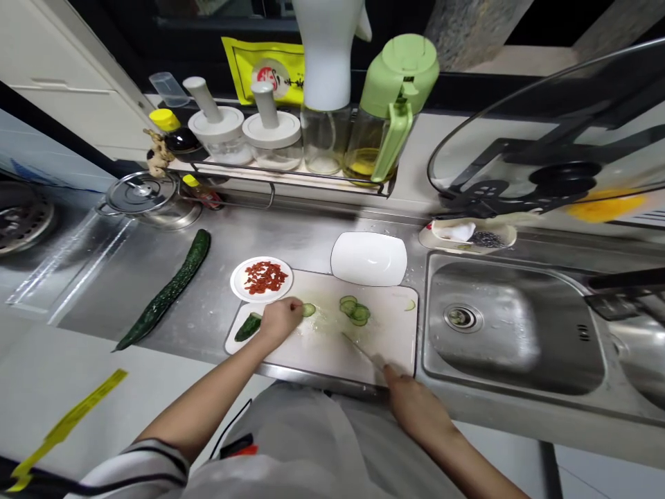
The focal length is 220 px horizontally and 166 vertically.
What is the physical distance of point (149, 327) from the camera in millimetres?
465

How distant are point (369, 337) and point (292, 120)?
1.764ft

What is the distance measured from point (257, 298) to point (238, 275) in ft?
0.278

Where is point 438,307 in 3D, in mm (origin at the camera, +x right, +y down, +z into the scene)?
(329, 240, 735)

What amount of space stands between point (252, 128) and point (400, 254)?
17.90 inches

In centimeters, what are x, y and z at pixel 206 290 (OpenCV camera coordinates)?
(-32.0, 13.6, 53.0)

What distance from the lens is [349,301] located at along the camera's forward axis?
51.7 cm

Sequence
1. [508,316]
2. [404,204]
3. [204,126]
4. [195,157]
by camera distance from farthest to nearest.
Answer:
[508,316] > [404,204] > [195,157] > [204,126]

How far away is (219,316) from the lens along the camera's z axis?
50.0cm

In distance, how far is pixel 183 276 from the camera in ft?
1.654

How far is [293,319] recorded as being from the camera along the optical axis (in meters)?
0.433

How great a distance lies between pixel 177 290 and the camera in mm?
497

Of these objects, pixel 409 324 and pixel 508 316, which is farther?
pixel 508 316

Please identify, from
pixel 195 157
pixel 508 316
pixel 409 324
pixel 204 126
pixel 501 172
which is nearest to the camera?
pixel 204 126

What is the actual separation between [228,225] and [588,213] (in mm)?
793

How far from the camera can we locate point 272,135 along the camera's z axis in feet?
0.906

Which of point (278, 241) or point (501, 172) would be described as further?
point (278, 241)

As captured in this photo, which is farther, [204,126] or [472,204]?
[472,204]

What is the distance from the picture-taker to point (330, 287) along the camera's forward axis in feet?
1.741

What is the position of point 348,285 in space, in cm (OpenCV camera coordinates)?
(3.6, 11.3, 53.4)

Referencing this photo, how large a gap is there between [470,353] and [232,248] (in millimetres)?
784

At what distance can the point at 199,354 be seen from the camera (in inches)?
18.24

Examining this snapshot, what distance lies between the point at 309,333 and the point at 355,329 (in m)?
0.101
